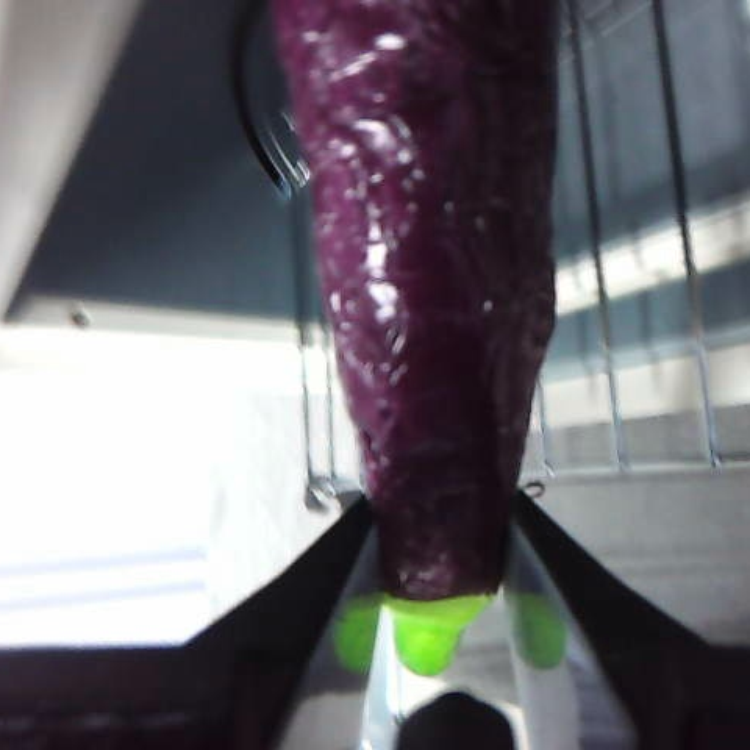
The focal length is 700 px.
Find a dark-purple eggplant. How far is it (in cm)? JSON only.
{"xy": [427, 313], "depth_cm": 9.4}
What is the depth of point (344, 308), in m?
0.097
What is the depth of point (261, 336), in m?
0.276
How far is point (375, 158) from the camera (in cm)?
8.6
